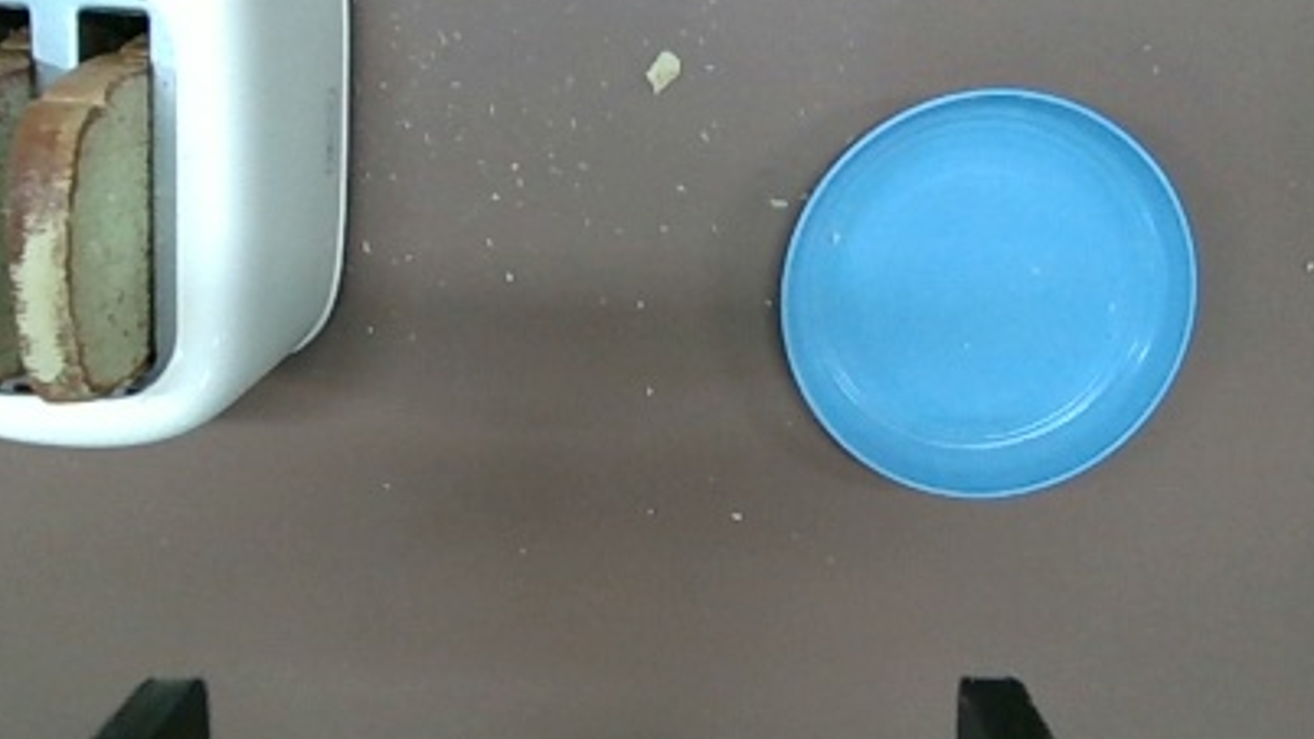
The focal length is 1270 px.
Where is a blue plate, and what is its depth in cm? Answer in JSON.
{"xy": [988, 286], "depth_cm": 61.6}
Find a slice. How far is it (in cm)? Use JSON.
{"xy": [80, 155], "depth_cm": 38.0}
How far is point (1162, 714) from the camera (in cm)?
66.4
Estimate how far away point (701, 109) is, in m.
0.604
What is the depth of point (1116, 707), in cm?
66.3
